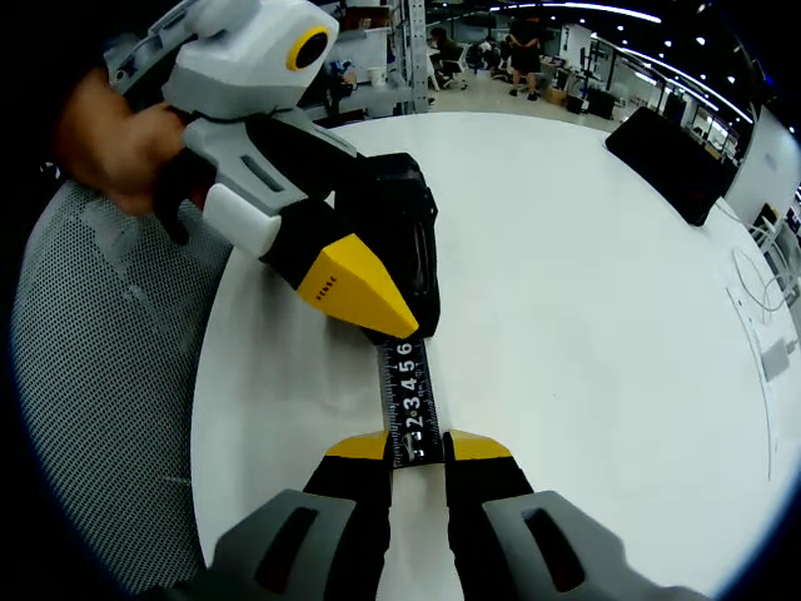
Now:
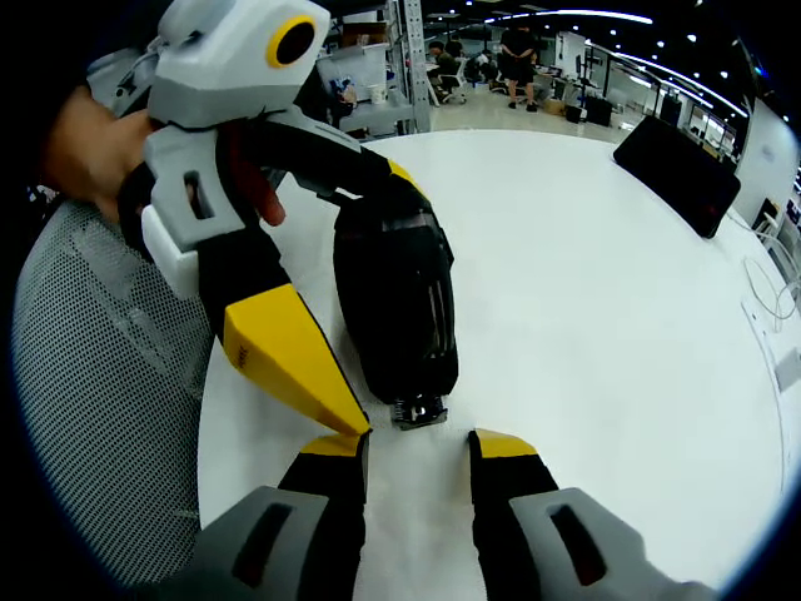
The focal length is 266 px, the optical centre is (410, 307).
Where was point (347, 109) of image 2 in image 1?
[346, 90]
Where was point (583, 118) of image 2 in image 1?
[585, 109]
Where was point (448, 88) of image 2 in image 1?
[449, 73]
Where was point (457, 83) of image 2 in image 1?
[458, 68]
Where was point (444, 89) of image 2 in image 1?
[445, 74]
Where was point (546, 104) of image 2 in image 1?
[547, 93]
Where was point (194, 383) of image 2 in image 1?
[191, 351]
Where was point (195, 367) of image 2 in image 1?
[190, 340]
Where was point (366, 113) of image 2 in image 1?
[365, 94]
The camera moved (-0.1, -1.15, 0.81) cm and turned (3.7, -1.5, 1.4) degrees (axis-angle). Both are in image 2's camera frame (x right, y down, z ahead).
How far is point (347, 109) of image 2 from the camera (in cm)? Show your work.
Match in image 1: (346, 90)
Lens distortion: too large to triangulate
Depth by eye ≈ 72.8 cm
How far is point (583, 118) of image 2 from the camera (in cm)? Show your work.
Match in image 1: (585, 109)
Lens distortion: too large to triangulate
Depth by eye ≈ 268.9 cm
